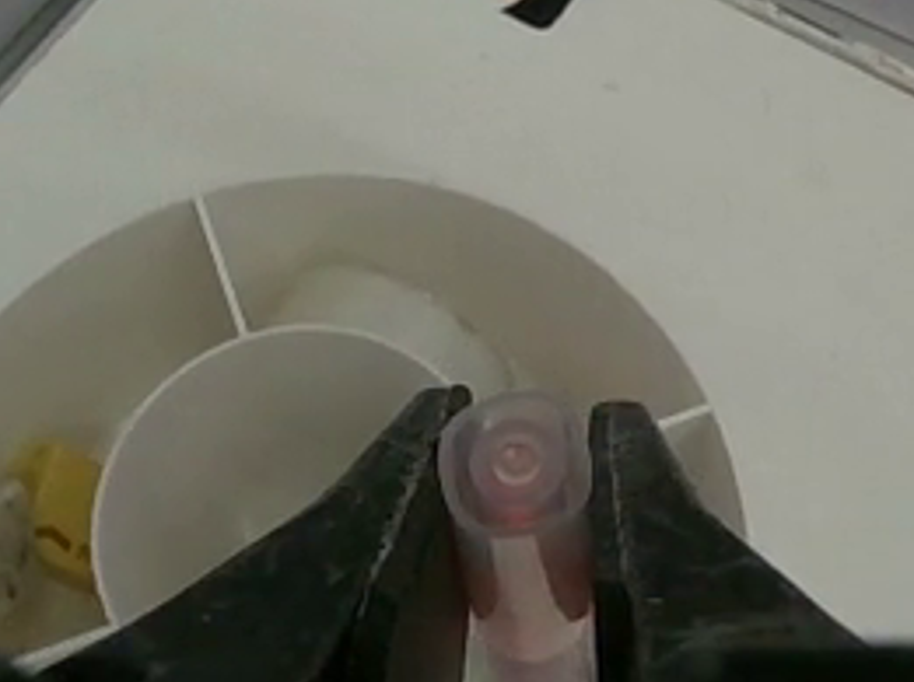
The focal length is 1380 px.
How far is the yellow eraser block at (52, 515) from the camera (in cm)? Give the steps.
Real size ≈ 2.4 cm
Edges: (49, 569), (58, 444)
Size in pixels = sqrt((58 - 49)^2 + (569 - 444)^2) = 125 px
Depth = focal length * real size / size in pixels = 1380 * 2.4 / 125 = 26.5 cm
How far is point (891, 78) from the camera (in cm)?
40.5
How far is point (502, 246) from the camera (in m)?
0.262
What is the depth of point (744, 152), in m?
0.380
